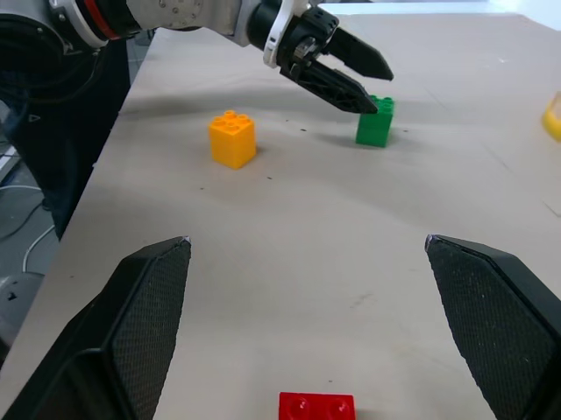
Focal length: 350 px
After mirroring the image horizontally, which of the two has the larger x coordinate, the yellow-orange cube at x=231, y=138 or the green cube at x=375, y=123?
the yellow-orange cube
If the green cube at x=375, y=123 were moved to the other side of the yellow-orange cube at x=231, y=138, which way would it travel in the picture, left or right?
left
